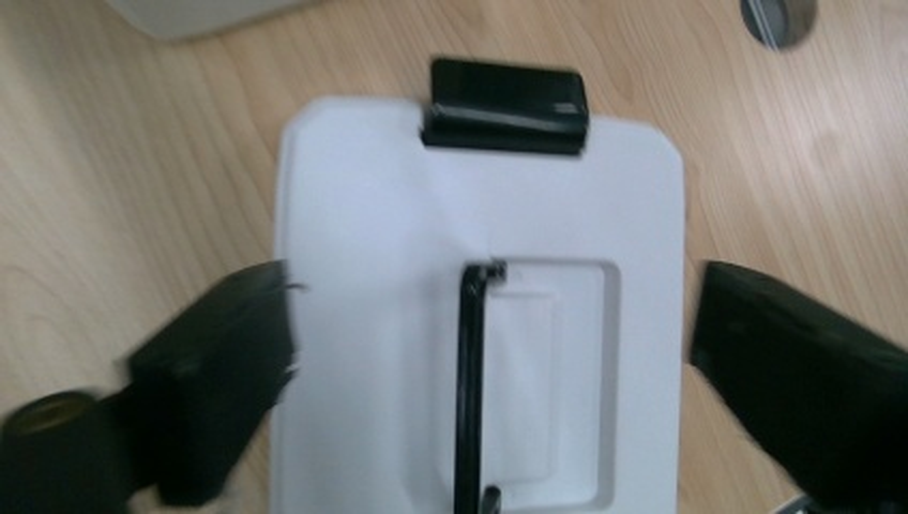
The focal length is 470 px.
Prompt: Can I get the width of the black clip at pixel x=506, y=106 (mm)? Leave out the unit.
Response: 34

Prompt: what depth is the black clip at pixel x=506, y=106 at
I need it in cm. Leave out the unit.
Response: 18.3

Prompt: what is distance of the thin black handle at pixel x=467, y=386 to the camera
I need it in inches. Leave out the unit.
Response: 7.2

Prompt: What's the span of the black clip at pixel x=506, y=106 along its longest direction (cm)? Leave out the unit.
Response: 6.4

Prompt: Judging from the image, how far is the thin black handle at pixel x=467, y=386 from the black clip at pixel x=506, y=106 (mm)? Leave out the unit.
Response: 111

